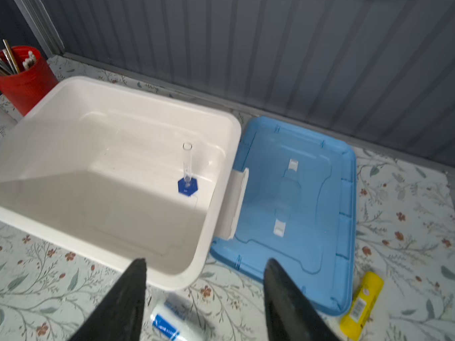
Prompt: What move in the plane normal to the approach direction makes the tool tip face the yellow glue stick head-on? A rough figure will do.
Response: It needs 0.21m right and 0.28m down.

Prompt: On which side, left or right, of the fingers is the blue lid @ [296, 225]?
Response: Going by the photo, right.

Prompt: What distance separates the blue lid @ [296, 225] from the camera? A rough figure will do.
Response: Estimated at 0.42m.

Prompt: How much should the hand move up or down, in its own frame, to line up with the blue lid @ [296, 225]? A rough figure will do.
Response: It's 0.23m down.

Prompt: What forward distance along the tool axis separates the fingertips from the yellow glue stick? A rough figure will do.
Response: Close to 0.11m.

